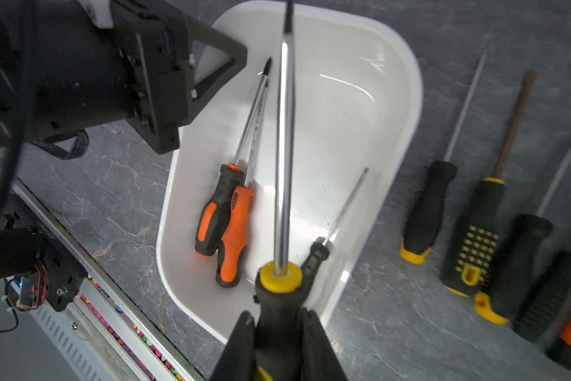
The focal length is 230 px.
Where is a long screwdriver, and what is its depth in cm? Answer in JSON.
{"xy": [420, 232], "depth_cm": 19.4}
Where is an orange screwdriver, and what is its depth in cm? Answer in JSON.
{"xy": [233, 245], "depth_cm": 22.7}
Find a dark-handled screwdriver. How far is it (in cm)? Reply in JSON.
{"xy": [474, 238], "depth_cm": 18.4}
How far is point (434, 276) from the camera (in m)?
0.212
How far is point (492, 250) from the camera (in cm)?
18.1
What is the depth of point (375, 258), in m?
0.225
